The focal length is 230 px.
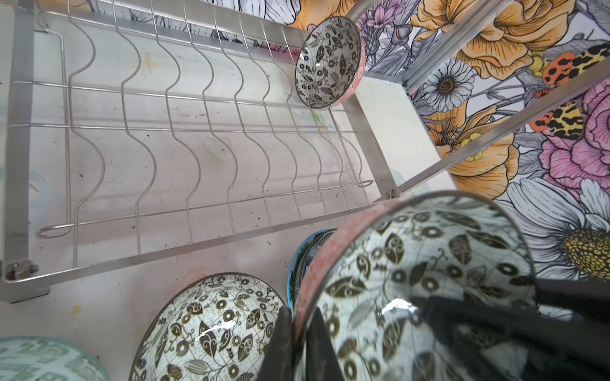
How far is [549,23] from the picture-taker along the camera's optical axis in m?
0.468

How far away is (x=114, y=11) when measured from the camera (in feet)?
0.908

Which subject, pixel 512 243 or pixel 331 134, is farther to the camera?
pixel 331 134

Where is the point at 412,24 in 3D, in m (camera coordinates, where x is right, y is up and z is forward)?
(0.239, 0.347, 0.526)

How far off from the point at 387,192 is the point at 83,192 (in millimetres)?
344

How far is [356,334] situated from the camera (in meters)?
0.135

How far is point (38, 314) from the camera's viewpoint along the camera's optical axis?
0.171 meters

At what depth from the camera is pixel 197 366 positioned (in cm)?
19.6

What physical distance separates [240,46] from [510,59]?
1.893 ft

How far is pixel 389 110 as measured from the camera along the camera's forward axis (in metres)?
0.551

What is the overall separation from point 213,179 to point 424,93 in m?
0.654

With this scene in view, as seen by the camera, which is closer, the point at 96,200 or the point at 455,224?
the point at 455,224

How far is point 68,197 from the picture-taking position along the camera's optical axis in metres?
0.201

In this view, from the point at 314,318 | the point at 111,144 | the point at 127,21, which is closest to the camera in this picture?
the point at 314,318

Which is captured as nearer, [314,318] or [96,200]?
[314,318]

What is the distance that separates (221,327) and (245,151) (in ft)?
0.630

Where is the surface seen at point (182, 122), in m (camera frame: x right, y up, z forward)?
(-0.150, 0.078, 0.284)

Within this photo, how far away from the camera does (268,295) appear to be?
20.5 cm

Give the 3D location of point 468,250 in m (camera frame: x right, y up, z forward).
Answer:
(0.084, -0.029, 0.123)

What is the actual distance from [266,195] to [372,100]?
364mm

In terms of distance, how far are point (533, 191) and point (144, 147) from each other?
72.0cm

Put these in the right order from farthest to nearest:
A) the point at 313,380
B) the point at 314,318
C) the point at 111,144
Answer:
the point at 111,144 → the point at 314,318 → the point at 313,380

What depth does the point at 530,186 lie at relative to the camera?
1.706 feet
